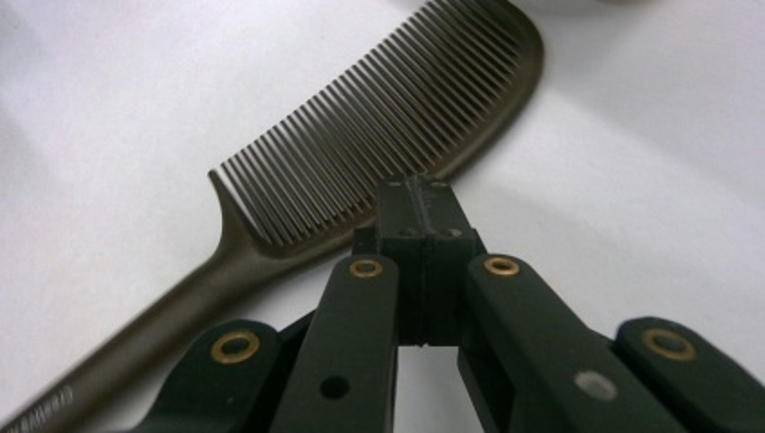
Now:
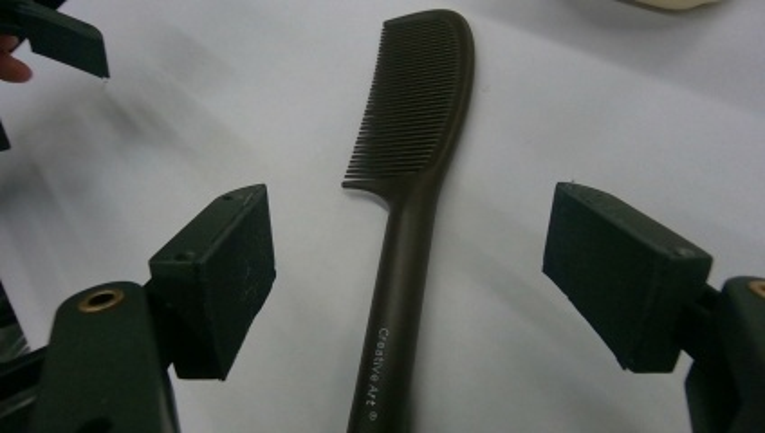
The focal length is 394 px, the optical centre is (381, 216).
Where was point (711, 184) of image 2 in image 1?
[605, 262]
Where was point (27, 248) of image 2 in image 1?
out of view
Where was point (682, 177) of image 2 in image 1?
[571, 248]
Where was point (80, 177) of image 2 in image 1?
out of view
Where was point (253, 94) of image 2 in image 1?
[69, 78]
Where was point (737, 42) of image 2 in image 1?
[665, 47]
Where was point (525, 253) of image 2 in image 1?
hidden
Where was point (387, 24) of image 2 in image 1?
out of view
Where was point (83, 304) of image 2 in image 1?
on the gripper
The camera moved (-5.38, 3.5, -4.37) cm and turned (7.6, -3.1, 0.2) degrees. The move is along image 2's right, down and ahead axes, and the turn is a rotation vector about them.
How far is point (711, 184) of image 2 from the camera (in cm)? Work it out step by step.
Match in image 1: (605, 262)
Lens distortion: small
Without the rotation = (605, 262) rotated by (-7.6, 3.1, -0.2) degrees = (641, 318)
Shift in y = 318 - 184 = 134 px
Pixels from centre = 318 - 216 = 102 px
Depth = (focal length · move down - pixels from centre · move ahead) / shift = (394 · 3.5 - 102 · (-4.37)) / 134 = (1379 - (-445.74)) / 134 = 1824.74 / 134 = 13.6 cm
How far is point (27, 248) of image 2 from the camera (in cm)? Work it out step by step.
Match in image 1: out of view, so can't triangulate
Estimated depth ≈ 24.6 cm
